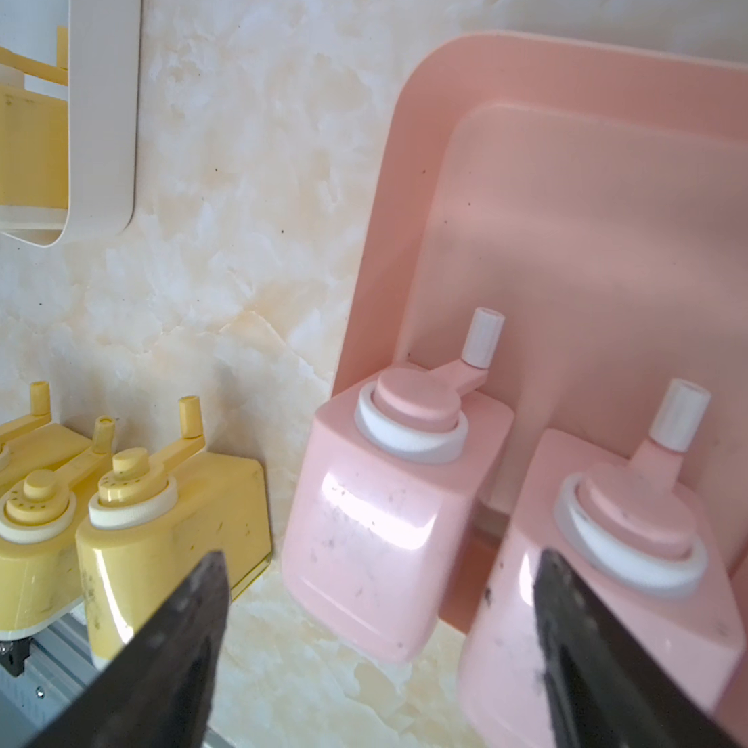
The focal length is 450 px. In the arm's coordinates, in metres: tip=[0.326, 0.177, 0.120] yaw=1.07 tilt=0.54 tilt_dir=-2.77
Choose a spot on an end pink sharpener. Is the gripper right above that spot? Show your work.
End pink sharpener: pixel (406, 438)
Spot straight below the gripper: (429, 515)
Offset right in the image: about -0.009 m
Offset up in the image: about 0.018 m
Image right, in the arm's axes = (cos(yaw), sin(yaw)) = (cos(1.07), sin(1.07)) = (0.480, 0.877)
Image up, in the arm's axes = (-sin(yaw), cos(yaw)) = (-0.877, 0.480)
Move = offset right * image right + offset up * image up = -0.009 * (0.480, 0.877) + 0.018 * (-0.877, 0.480) = (-0.020, 0.001) m
Target = tip + move = (0.326, 0.177) + (-0.020, 0.001) = (0.306, 0.178) m
Distance to move = sqrt((-0.020)^2 + 0.001^2) = 0.02002 m
Lined up (within 0.02 m)? 0.02002 >= 0.02, so no
